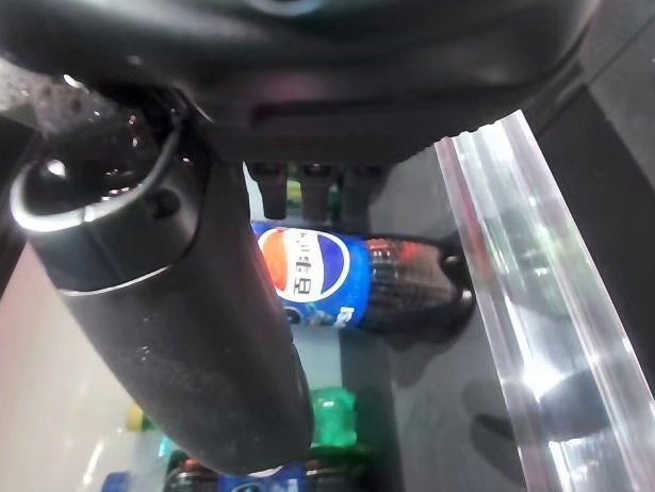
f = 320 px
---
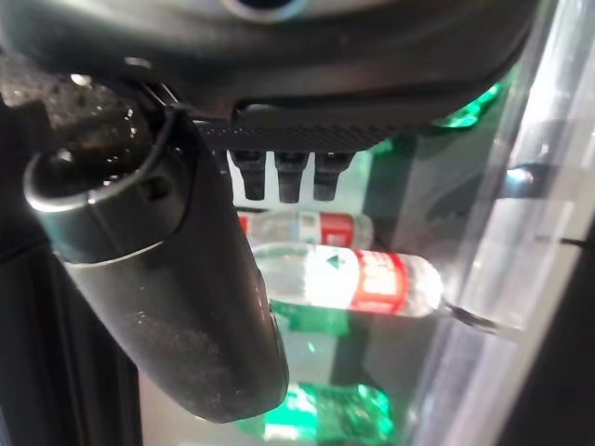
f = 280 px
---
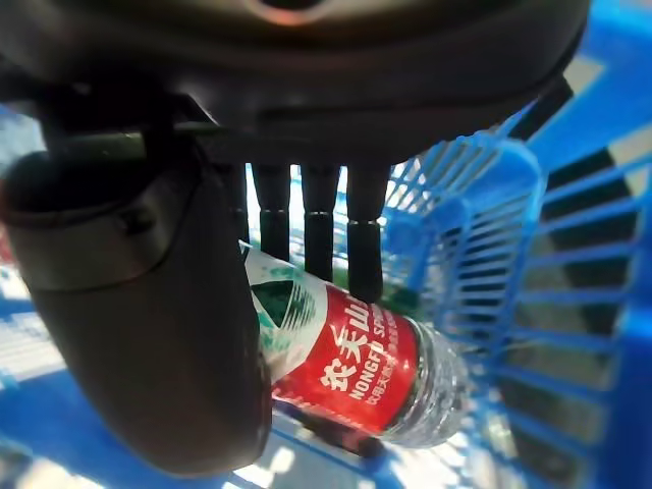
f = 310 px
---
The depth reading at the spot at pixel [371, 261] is 94 mm.
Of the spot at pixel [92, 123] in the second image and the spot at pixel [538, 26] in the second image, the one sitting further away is the spot at pixel [538, 26] in the second image.
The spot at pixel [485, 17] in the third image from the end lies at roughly 31 mm from the camera.
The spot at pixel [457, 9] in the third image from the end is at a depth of 31 mm.
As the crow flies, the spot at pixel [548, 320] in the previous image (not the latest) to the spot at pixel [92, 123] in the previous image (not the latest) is 402 mm.
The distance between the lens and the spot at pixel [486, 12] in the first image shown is 31 mm.
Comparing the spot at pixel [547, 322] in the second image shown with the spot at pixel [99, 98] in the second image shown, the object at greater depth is the spot at pixel [547, 322] in the second image shown.
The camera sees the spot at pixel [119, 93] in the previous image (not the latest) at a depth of 41 mm.
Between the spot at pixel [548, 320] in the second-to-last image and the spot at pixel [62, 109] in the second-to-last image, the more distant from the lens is the spot at pixel [548, 320] in the second-to-last image.
